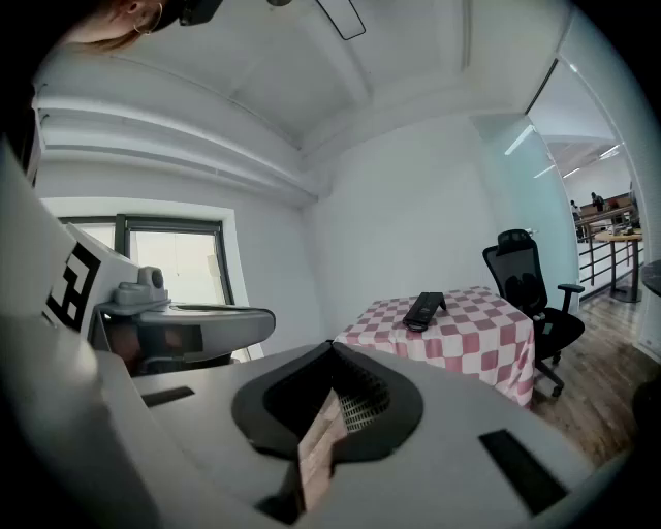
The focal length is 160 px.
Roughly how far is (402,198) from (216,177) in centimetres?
174.7

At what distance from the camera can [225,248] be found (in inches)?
51.70

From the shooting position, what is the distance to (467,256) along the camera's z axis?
4.098 ft

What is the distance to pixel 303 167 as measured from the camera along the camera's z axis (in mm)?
2119

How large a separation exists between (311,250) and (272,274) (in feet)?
2.400

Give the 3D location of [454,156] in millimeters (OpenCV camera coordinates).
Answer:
(1260, -1120, 1177)

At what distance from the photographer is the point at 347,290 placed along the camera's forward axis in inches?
74.19

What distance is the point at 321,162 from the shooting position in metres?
1.952

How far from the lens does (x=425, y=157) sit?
1330 millimetres

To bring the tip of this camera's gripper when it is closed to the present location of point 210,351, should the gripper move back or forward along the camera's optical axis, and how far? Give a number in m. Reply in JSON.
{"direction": "back", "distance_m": 0.029}

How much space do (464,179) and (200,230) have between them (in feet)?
8.521

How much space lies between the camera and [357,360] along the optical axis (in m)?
0.080

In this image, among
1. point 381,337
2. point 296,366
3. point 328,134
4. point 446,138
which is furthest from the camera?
point 328,134

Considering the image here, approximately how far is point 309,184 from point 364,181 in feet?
2.077

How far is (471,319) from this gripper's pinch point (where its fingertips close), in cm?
69.9

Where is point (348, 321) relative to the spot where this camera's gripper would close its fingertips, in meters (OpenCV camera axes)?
(0.202, 0.671, 1.797)

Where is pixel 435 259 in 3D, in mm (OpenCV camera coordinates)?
(1021, -48, 1402)

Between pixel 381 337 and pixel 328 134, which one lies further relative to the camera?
pixel 328 134

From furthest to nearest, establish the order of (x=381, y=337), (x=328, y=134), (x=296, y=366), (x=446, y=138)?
(x=328, y=134) → (x=446, y=138) → (x=381, y=337) → (x=296, y=366)

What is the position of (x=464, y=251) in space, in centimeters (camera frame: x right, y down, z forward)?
(127.9, -12.8, 126.1)

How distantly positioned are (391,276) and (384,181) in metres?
1.053

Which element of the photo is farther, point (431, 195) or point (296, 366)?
point (431, 195)

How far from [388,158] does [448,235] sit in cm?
105.7

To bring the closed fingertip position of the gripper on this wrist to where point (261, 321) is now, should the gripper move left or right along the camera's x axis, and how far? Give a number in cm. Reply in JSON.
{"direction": "left", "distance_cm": 4.9}

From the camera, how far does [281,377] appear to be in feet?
0.192

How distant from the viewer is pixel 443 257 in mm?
1363

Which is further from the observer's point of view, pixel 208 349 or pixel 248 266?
pixel 248 266
